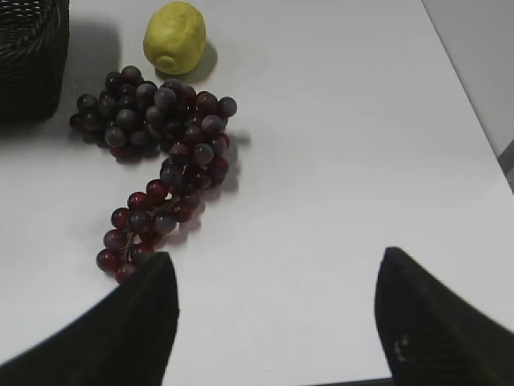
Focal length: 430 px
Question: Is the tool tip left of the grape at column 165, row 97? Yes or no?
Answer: no

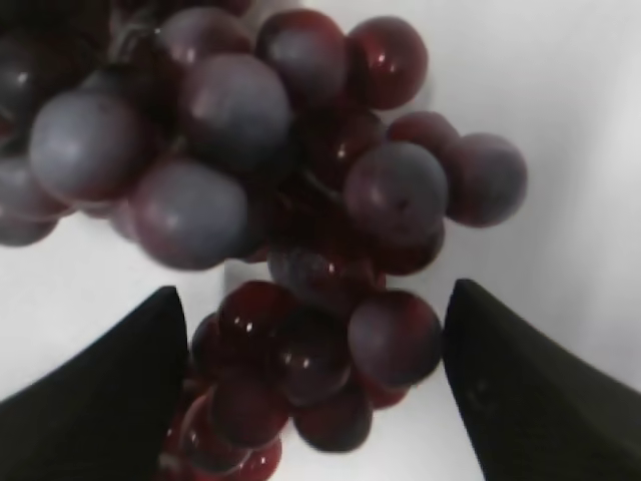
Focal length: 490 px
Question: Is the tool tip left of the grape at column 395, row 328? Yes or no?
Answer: yes

